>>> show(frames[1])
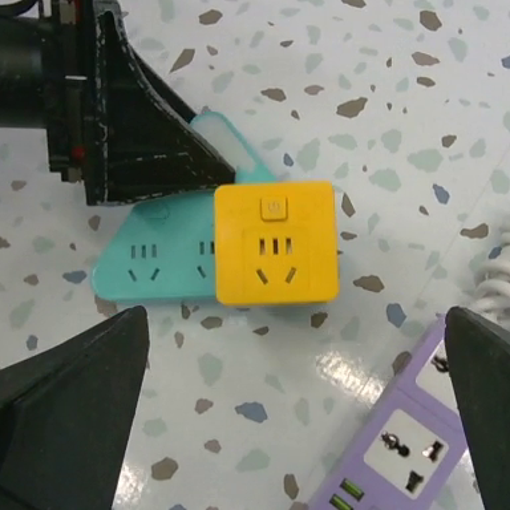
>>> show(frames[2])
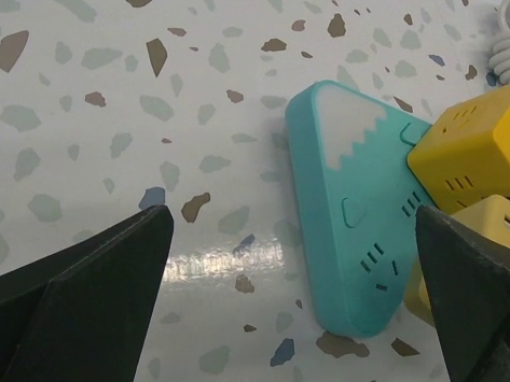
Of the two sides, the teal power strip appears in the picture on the right.
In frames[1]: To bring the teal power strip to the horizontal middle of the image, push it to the right.
